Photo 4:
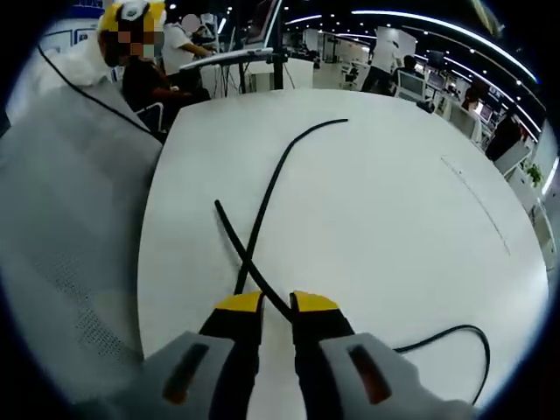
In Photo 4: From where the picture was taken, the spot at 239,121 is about 33.1 cm away.
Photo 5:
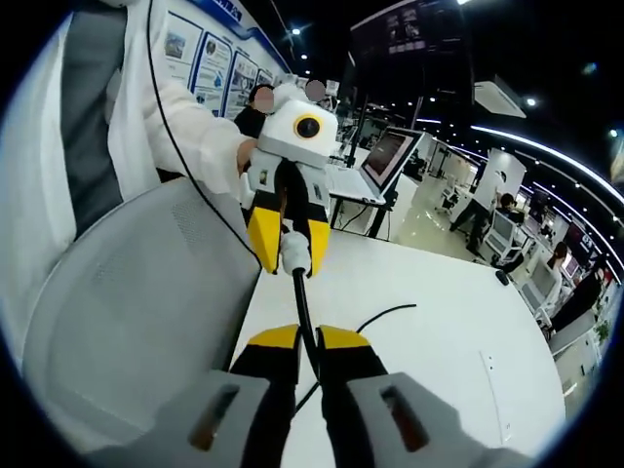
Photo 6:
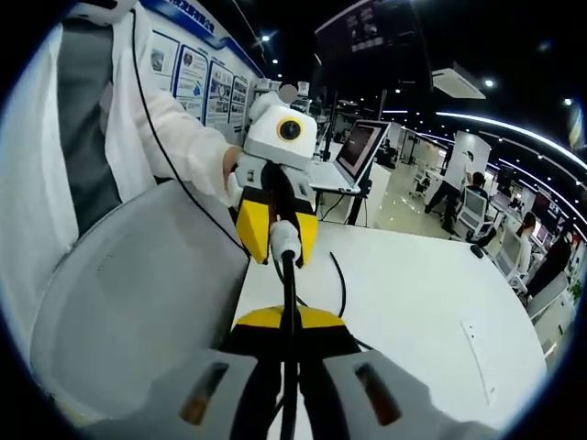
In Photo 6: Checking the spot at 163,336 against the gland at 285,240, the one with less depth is the gland at 285,240.
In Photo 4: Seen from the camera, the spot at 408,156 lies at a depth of 26.6 cm.
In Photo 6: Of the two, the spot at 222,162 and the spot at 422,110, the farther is the spot at 422,110.
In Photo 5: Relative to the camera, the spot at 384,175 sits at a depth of 58.0 cm.
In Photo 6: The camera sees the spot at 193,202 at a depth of 30.2 cm.
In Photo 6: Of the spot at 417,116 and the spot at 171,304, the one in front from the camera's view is the spot at 171,304.
